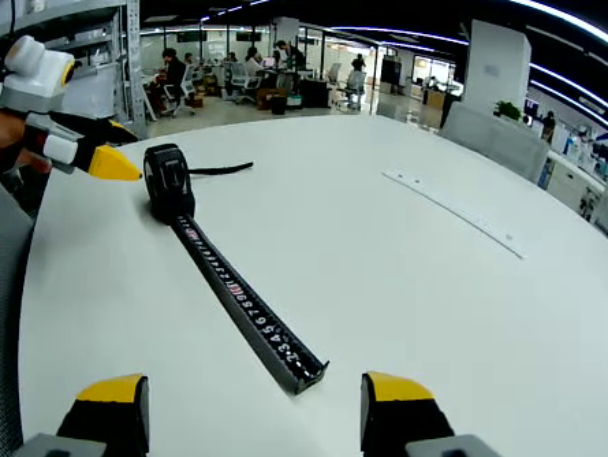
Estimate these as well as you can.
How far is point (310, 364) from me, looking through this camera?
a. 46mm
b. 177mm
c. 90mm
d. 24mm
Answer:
b. 177mm
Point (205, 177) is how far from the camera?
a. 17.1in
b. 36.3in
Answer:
a. 17.1in
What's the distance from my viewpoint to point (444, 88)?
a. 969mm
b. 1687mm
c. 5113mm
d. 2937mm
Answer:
c. 5113mm
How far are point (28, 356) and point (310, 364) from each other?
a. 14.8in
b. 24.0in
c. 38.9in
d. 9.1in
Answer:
d. 9.1in
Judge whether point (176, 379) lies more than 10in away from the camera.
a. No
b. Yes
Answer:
a. No
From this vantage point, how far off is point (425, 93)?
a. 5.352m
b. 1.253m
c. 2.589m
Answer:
a. 5.352m
